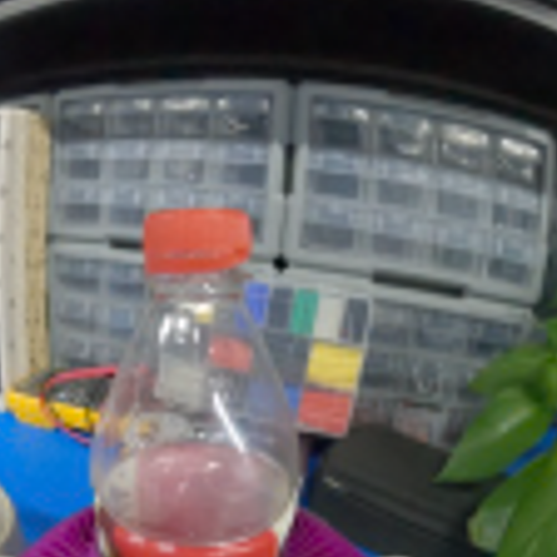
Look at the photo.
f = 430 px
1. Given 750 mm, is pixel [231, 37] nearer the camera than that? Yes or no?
Yes.
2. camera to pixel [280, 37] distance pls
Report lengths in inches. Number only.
16.4
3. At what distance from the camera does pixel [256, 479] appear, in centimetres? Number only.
8.9
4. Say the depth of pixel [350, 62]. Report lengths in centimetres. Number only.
48.6
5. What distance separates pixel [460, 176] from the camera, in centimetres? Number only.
38.6
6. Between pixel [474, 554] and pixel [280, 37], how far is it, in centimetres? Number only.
49.9
